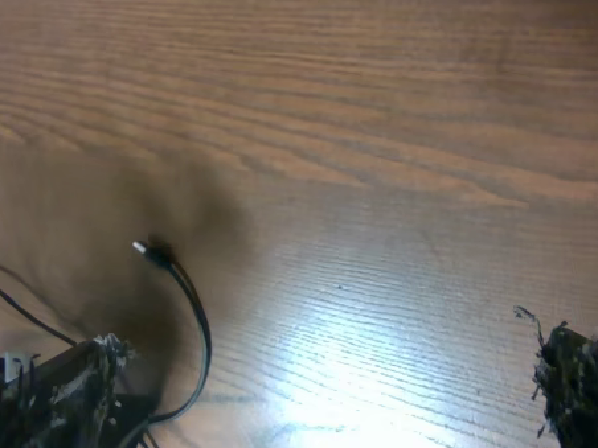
<question>Tell me how far into the scene pixel 537,131 sits, measured from the camera. (in mm) Number only.</question>
<answer>265</answer>
<question>How far does pixel 491,198 lie from the point of view of this shot, in mm? Number only.</question>
<answer>276</answer>
<question>Depth ordering question: pixel 549,93 in front of pixel 275,427 relative to the camera?</question>
<answer>yes</answer>
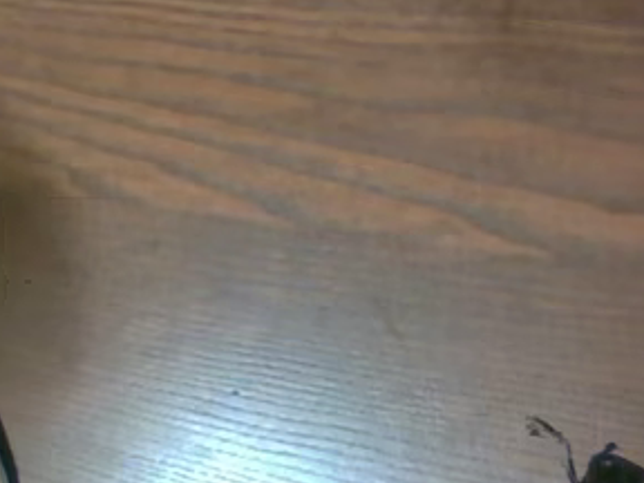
<question>Tell me how far into the scene pixel 524,1 sits, measured from the camera. (in mm) Number only.</question>
<answer>298</answer>
<question>How far does pixel 231,144 lie from the point of view of this shot, in mm? Number only.</question>
<answer>315</answer>
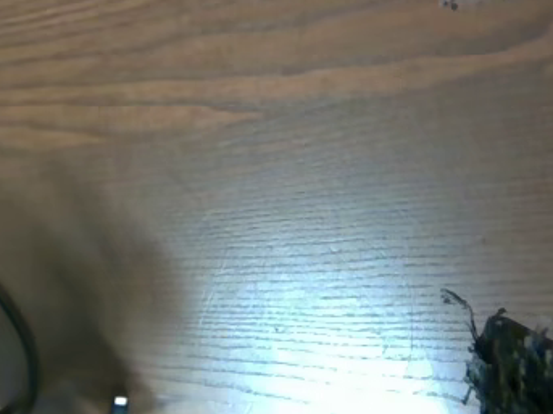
<question>Tell me how far into the scene pixel 271,342 sits, measured from the camera. (in mm) Number only.</question>
<answer>326</answer>
<question>How far does pixel 403,65 lie from the point of view of this shot, in mm? Number only.</question>
<answer>277</answer>
